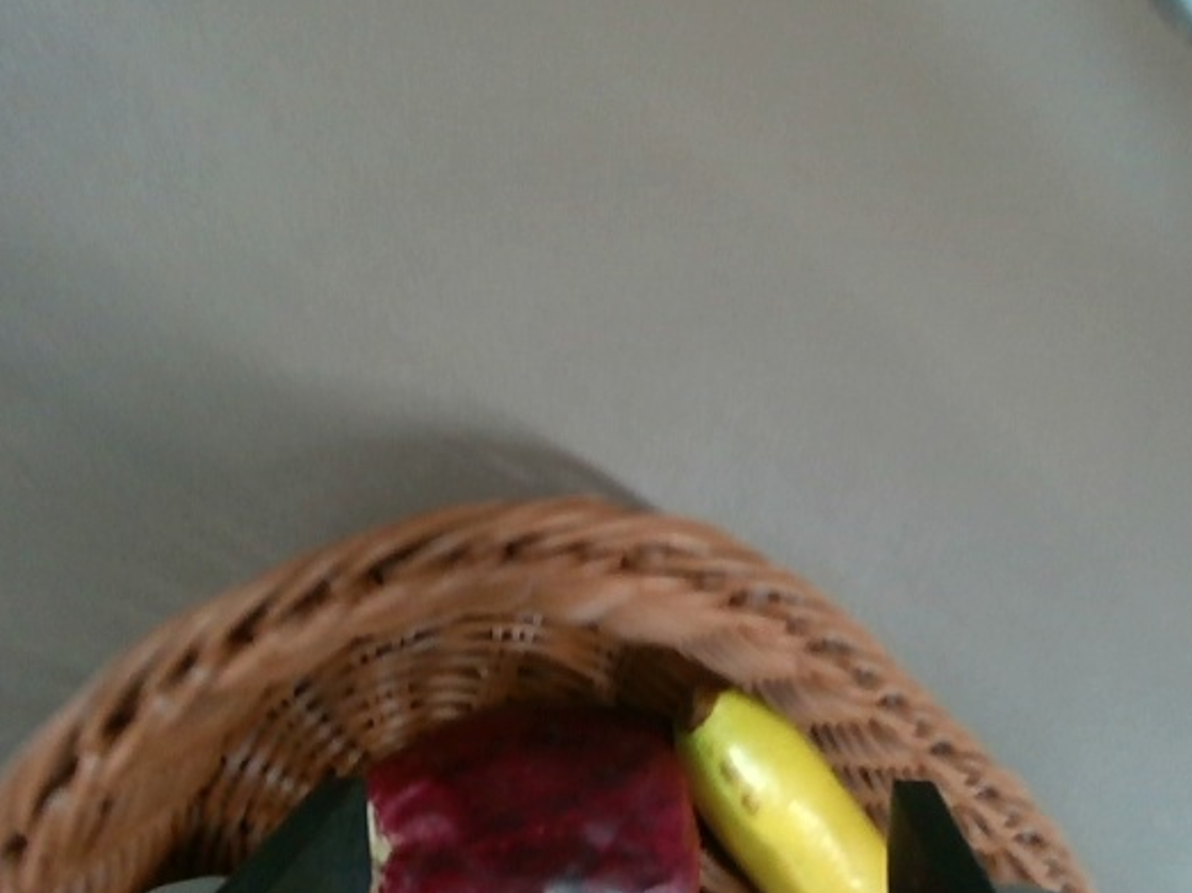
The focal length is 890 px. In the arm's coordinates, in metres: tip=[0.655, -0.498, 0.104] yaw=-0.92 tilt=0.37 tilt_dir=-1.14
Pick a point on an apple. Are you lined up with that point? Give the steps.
Apple: at (534, 855)
Going straight down, the gripper lands at: (559, 715)
Error right in the picture ≈ -0.012 m
Error up in the picture ≈ -0.020 m
Picture right, in the arm's axes = (cos(yaw), sin(yaw)) = (cos(-0.92), sin(-0.92)) = (0.606, -0.796)
Picture up, in the arm's axes = (-sin(yaw), cos(yaw)) = (0.796, 0.606)
Move = error right · picture right + error up · picture up = -0.012 · (0.606, -0.796) + (-0.020) · (0.796, 0.606) = (-0.023, -0.003) m
Target = tip + move = (0.655, -0.498) + (-0.023, -0.003) = (0.632, -0.501) m
Distance to move = √((-0.023)² + (-0.003)²) = 0.023 m
Lined up (within 0.02 m)? 0.023 ≥ 0.02, so no
